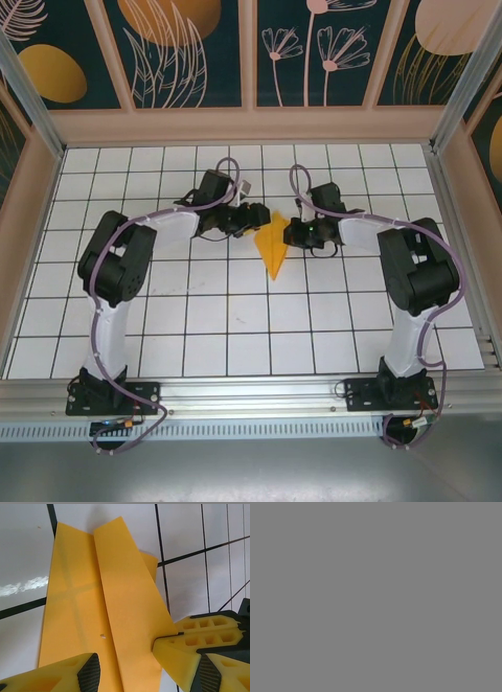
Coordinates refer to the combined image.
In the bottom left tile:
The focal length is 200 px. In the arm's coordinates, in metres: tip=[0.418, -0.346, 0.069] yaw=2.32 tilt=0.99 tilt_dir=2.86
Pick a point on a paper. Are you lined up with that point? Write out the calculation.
Paper: at (123, 593)
Spot straight below the gripper: (80, 641)
Gap right in the image ≈ 0.025 m
Gap up in the image ≈ 0.030 m
Image right, in the arm's axes = (cos(yaw), sin(yaw)) = (cos(2.32), sin(2.32)) = (-0.681, 0.732)
Image up, in the arm's axes = (-sin(yaw), cos(yaw)) = (-0.732, -0.681)
Move = gap right * image right + gap up * image up = 0.025 * (-0.681, 0.732) + 0.030 * (-0.732, -0.681) = (-0.039, -0.002) m
Target = tip + move = (0.418, -0.346) + (-0.039, -0.002) = (0.379, -0.348) m
Distance to move = sqrt((-0.039)^2 + (-0.002)^2) = 0.039 m
Lined up (within 0.02 m)? 0.039 >= 0.02, so no
